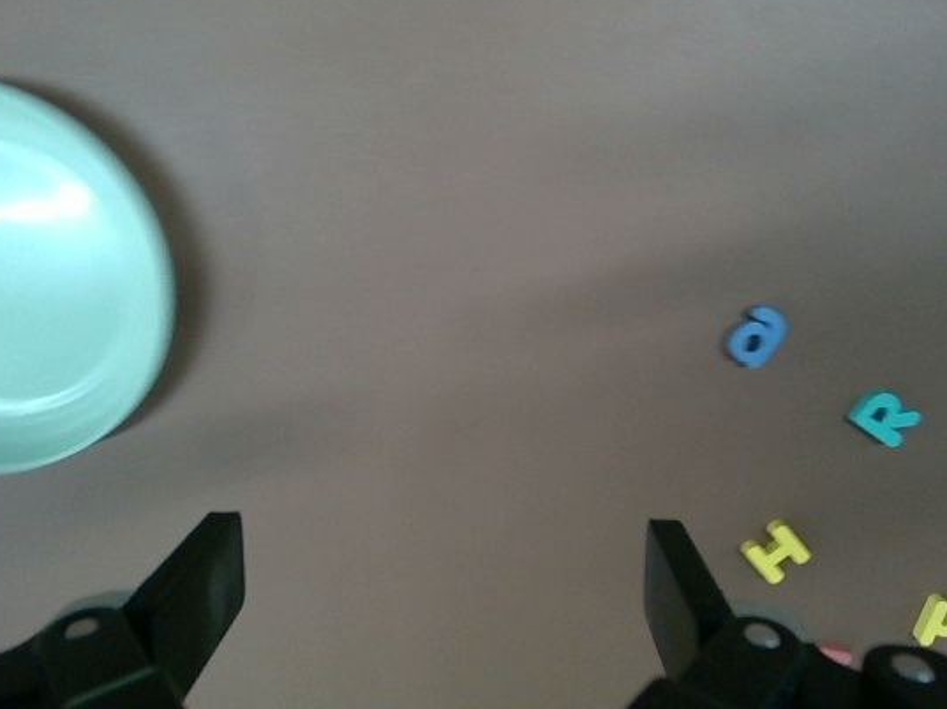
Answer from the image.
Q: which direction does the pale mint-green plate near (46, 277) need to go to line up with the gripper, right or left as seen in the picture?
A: Right
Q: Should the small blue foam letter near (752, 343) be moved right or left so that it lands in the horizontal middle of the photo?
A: Left
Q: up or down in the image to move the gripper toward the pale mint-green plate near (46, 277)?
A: Up
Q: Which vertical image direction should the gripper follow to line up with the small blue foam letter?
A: Up
